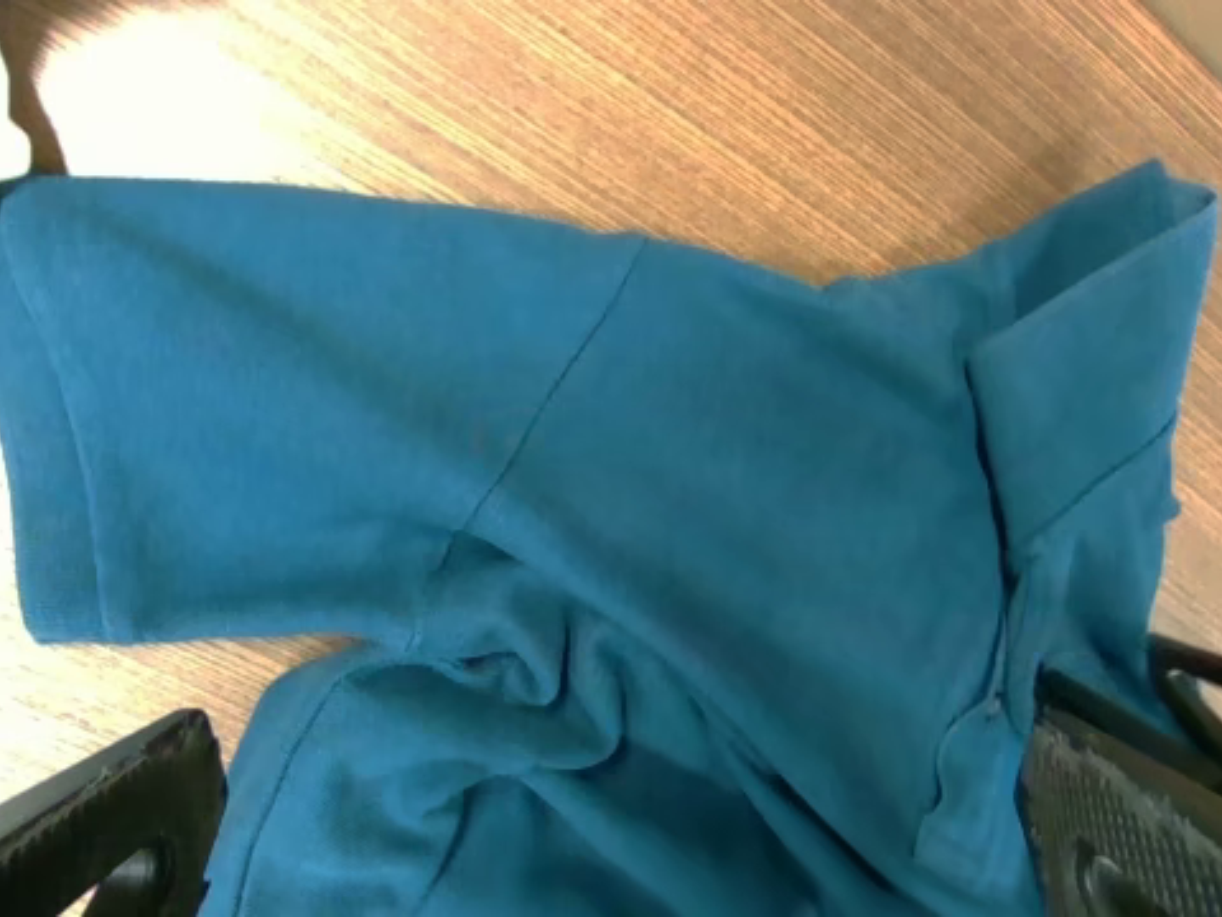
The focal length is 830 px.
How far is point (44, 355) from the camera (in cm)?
23.2
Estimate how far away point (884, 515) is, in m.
0.302
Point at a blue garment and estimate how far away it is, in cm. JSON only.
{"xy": [714, 513], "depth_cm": 28.5}
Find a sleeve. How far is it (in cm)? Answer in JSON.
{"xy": [273, 355], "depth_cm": 23.9}
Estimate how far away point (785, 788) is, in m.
0.282
